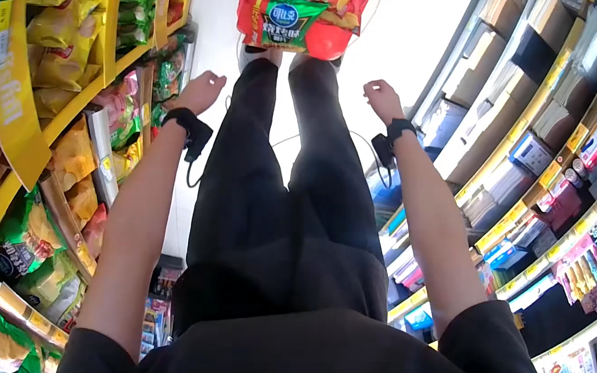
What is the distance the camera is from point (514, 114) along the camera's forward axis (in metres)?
0.820

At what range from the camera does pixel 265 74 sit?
95.3 centimetres

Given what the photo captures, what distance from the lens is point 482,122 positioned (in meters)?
0.874

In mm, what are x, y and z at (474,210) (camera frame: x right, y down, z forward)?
(673, 98, 901)

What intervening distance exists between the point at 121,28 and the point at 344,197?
75.0 centimetres

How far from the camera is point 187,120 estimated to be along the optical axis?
410mm

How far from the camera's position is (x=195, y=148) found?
1.454 feet

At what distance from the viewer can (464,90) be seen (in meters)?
0.984

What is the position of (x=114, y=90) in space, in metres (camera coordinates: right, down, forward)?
(-0.522, -0.268, 0.622)

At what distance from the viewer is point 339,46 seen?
2.078 feet

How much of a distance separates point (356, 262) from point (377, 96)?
1.070 feet

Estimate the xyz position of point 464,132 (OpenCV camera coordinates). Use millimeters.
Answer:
(659, -211, 944)

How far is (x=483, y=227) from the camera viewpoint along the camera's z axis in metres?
0.894

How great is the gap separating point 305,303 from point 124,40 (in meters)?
0.792

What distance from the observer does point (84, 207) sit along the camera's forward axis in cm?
55.9
